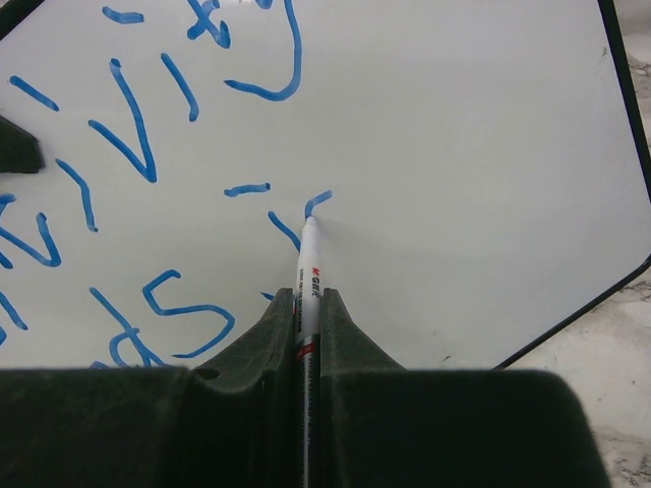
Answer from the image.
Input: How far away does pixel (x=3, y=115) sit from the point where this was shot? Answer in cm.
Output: 15 centimeters.
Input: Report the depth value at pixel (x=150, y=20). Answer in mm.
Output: Around 143 millimeters.
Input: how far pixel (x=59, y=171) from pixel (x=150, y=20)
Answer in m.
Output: 0.07 meters or so.
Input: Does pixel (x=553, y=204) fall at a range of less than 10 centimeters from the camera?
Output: nope
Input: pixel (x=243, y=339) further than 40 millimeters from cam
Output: yep
